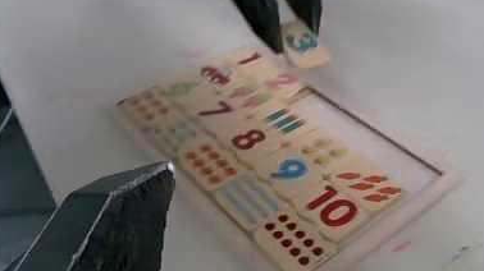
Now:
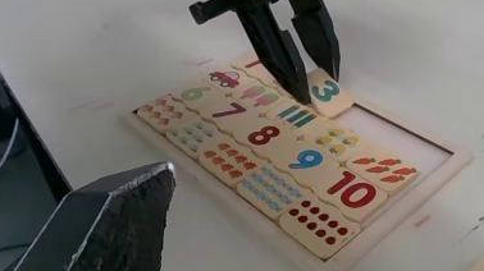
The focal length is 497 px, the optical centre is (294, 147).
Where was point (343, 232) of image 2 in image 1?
[318, 252]
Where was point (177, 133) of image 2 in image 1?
[160, 130]
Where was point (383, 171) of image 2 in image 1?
[367, 189]
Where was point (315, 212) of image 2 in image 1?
[292, 228]
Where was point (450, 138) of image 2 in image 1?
[441, 157]
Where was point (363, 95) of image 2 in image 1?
[356, 102]
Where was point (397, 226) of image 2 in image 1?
[375, 250]
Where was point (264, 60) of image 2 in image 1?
moved
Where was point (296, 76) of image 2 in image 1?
moved
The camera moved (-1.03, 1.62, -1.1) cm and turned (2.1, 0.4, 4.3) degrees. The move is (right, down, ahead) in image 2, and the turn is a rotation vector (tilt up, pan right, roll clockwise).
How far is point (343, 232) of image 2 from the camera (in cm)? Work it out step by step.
In image 1: (318, 252)
Lens distortion: small
With the camera's turn undone = (318, 252) rotated by (-2.1, -0.4, -4.3) degrees = (323, 269)
Disparity in y = 269 − 232 = 37 px
Pixels from centre = 269 − 147 = 122 px
Depth = (focal length × move down − pixels from centre × move ahead) ÷ disparity = (497 × 1.62 − 122 × (-1.1)) ÷ 37 = (805.14 − (-134.2)) ÷ 37 = 939.34 ÷ 37 = 25.4 cm
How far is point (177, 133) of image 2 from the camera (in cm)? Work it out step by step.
In image 1: (160, 130)
Lens distortion: small
With the camera's turn undone = (160, 130) rotated by (-2.1, -0.4, -4.3) degrees = (156, 158)
Disparity in y = 158 − 133 = 25 px
Pixels from centre = 158 − 147 = 11 px
Depth = (focal length × move down − pixels from centre × move ahead) ÷ disparity = (497 × 1.62 − 11 × (-1.1)) ÷ 25 = (805.14 − (-12.1)) ÷ 25 = 817.24 ÷ 25 = 32.7 cm
